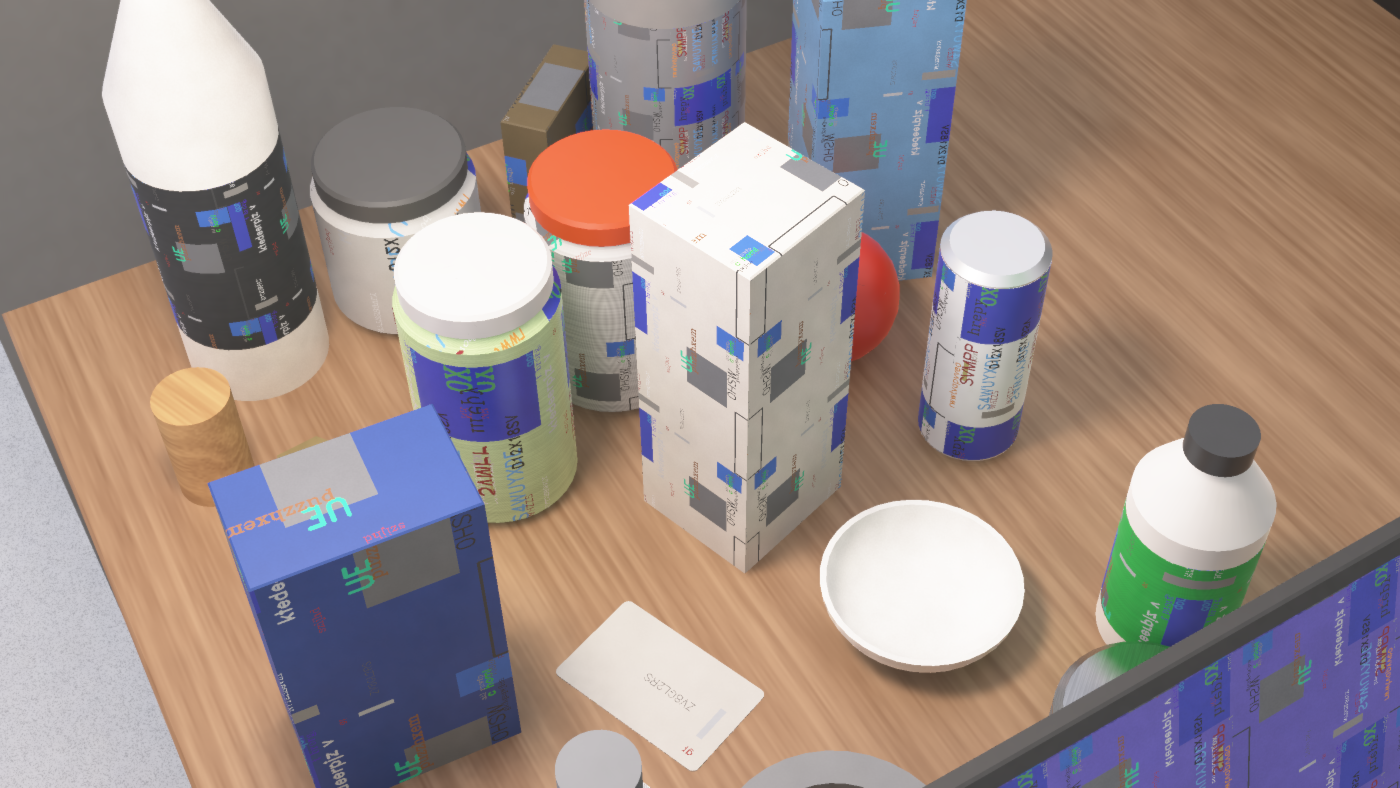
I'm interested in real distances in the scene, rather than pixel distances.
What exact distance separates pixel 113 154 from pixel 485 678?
53.5 centimetres

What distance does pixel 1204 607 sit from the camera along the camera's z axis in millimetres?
772

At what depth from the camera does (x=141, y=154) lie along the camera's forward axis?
814 mm

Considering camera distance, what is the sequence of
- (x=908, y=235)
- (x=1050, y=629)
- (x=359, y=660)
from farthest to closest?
(x=908, y=235), (x=1050, y=629), (x=359, y=660)

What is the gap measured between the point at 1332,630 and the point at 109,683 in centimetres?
138.0

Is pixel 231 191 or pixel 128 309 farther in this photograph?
pixel 128 309

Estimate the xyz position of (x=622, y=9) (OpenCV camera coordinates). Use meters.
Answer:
(-0.040, -0.200, 0.898)

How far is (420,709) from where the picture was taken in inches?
29.40

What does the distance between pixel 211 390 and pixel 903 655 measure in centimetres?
36.3

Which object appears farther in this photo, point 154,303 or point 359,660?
point 154,303

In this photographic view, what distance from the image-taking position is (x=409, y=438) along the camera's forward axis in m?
0.693

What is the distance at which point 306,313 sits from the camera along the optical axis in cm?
92.1

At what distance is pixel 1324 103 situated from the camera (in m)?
1.100

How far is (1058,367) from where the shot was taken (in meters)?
0.948

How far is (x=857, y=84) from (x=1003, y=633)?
0.288 m

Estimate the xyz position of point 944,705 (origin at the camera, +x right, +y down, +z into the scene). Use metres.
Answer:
(0.114, 0.145, 0.805)

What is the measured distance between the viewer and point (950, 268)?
0.815m
